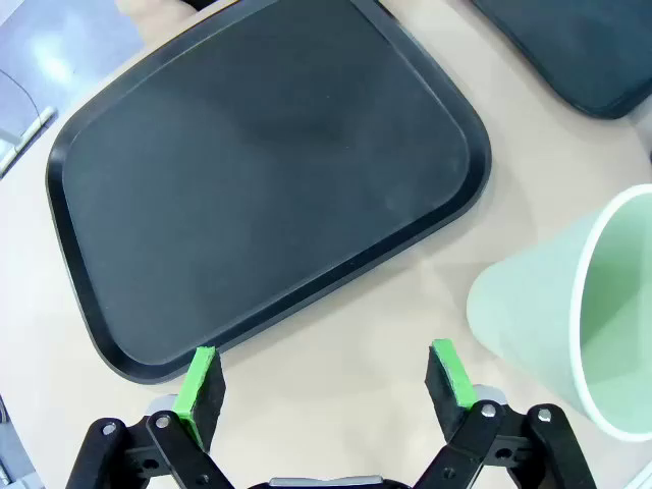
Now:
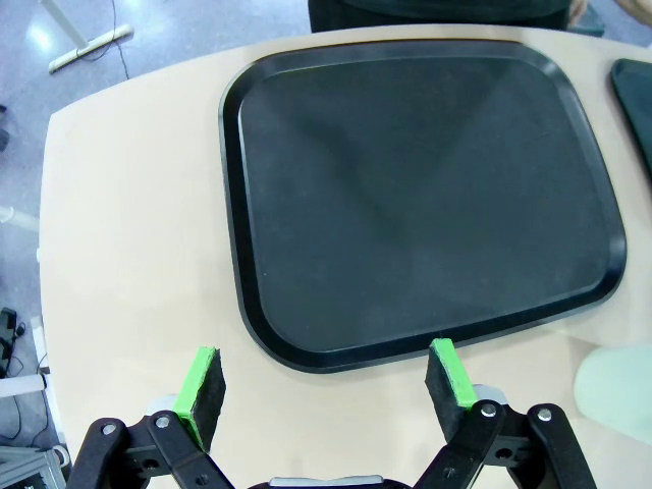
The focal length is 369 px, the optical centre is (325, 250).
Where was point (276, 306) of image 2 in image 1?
[121, 332]
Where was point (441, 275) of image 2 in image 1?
[246, 253]
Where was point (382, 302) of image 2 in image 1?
[198, 299]
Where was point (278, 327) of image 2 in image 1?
[128, 350]
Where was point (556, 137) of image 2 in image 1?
[355, 49]
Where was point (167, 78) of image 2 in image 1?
[17, 171]
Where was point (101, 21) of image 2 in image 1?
[26, 113]
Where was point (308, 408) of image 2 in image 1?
hidden
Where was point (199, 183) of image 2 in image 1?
[51, 249]
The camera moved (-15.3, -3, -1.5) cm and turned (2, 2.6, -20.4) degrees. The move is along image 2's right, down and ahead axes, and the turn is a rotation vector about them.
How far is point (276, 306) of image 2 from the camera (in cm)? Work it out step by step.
In image 1: (121, 332)
Lens distortion: too large to triangulate
Estimated depth ≈ 26.6 cm
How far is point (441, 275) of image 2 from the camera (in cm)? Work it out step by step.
In image 1: (246, 253)
Lens distortion: small
With the camera's turn undone = (246, 253) rotated by (-2, -2.6, 20.4) degrees = (230, 235)
Disparity in x = 230 - 441 = -211 px
Pixels from centre = 230 - 325 = -95 px
Depth = (focal length · move right - pixels from centre · move ahead) / disparity = (369 · (-15.3) - (-95) · (-1.5)) / (-211) = (-5645.7 - 142.5) / (-211) = -5788.2 / (-211) = 27.4 cm
